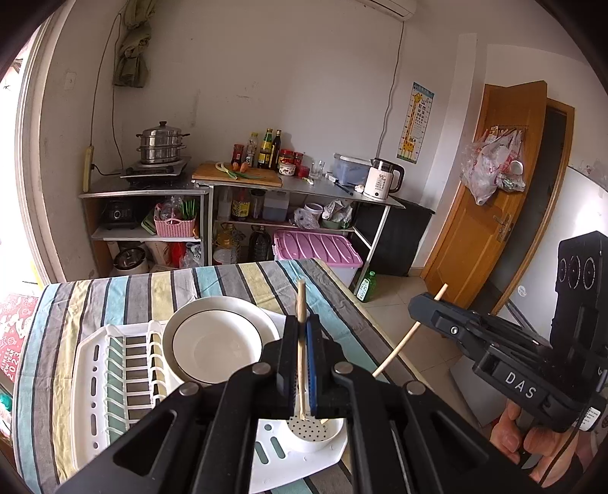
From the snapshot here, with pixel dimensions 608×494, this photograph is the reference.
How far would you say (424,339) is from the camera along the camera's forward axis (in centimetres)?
137.8

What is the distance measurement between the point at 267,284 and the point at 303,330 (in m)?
0.387

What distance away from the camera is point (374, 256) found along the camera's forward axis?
184.1 centimetres

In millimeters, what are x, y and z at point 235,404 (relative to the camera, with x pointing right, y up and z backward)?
(-20, -44, -61)

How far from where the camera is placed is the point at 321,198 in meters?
1.627

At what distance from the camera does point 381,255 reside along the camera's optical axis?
1.859 metres

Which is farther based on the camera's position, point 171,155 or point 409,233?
point 409,233

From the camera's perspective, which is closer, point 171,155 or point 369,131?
point 171,155

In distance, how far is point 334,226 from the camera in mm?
1607

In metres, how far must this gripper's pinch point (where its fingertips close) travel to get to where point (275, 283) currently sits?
0.381

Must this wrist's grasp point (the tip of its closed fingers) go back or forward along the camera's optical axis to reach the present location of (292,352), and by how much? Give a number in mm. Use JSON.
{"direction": "back", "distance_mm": 42}

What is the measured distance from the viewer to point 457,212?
1.645 metres

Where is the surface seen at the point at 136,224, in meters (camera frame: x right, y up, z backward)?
(-0.880, 0.198, -1.027)

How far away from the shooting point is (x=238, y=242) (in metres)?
1.519

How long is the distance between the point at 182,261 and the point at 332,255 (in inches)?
36.70

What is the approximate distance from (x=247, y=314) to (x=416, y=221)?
5.912 ft

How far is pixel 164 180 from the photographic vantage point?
93.8cm

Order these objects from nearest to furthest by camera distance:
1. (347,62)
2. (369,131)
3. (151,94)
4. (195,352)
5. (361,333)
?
(195,352)
(361,333)
(151,94)
(347,62)
(369,131)

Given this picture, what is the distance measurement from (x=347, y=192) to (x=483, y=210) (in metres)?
1.025

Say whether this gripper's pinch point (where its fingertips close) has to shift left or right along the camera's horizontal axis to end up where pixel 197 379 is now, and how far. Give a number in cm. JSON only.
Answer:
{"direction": "left", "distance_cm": 11.4}

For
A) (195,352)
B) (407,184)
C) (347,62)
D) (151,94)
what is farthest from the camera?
(407,184)

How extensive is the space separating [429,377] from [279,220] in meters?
1.376

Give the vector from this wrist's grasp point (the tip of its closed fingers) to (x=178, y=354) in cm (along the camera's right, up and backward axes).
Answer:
(-14.9, -7.8, -11.1)

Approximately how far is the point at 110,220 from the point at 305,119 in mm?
1329

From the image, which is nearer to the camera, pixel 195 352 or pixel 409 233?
pixel 195 352

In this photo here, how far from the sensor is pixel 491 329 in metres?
0.129

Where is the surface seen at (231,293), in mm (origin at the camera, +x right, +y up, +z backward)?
(-138, -65, -450)
